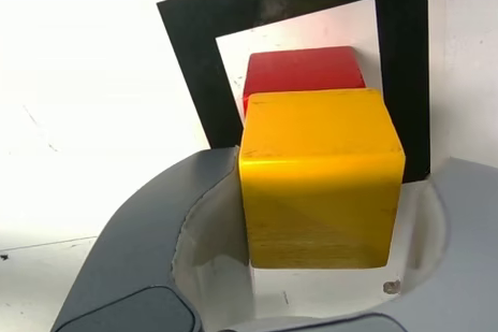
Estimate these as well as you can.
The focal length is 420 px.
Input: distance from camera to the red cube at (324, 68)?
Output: 148 millimeters
